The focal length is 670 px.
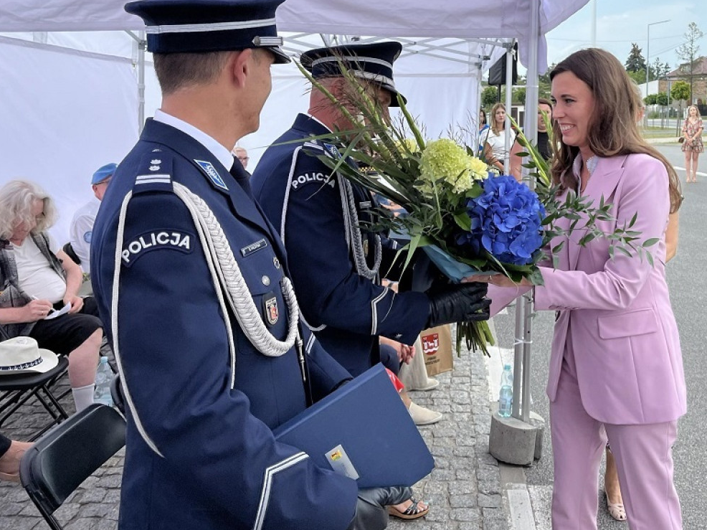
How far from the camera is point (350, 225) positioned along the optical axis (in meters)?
2.10

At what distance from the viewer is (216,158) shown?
1382 millimetres

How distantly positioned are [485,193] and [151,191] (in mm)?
1045

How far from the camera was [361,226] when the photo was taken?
82.9 inches

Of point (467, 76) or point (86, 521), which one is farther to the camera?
point (467, 76)

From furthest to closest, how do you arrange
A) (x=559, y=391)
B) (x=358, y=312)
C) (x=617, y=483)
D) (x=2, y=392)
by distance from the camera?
(x=2, y=392) → (x=617, y=483) → (x=559, y=391) → (x=358, y=312)

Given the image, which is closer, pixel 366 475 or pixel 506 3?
pixel 366 475

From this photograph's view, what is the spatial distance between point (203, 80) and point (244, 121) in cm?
12

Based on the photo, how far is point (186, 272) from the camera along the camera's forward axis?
1153 mm

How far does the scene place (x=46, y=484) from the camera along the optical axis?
2.12m

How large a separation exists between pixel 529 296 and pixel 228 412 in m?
2.05

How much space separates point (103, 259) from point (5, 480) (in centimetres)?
274

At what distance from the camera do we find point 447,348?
469 centimetres

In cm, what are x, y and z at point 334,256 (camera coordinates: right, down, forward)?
(-6, -3, 203)

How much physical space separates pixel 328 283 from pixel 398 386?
1.62 meters

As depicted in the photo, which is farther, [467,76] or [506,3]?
[467,76]

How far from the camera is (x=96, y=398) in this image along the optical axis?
4.58 metres

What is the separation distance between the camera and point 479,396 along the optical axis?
482 centimetres

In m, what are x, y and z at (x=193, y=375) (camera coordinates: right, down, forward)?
(-0.27, 0.18, 1.13)

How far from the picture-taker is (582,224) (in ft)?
7.54

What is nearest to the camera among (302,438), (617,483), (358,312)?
(302,438)

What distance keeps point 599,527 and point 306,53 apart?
2473 mm

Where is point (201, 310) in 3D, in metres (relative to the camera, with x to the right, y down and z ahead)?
(-0.26, 0.08, 1.15)
